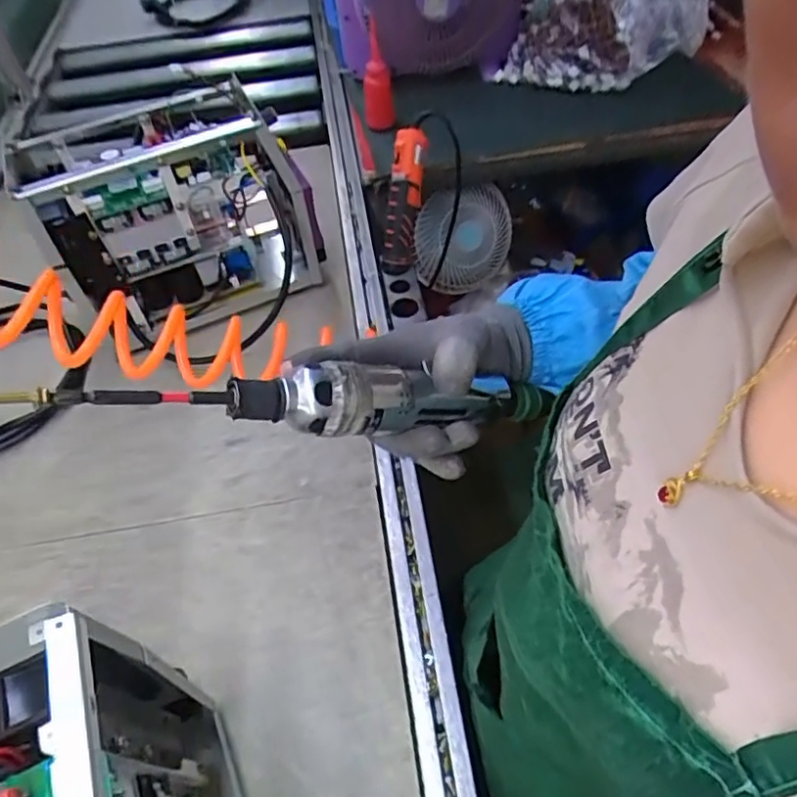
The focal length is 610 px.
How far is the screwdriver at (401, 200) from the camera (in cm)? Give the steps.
Edges: (414, 126), (396, 274)
True span parallel to the image plane ≈ 21.2 cm
Span in pixels = sqrt((414 - 396)^2 + (274 - 126)^2) = 149 px
Depth = focal length * true span / span in pixels = 610 * 21.2 / 149 = 86.8 cm
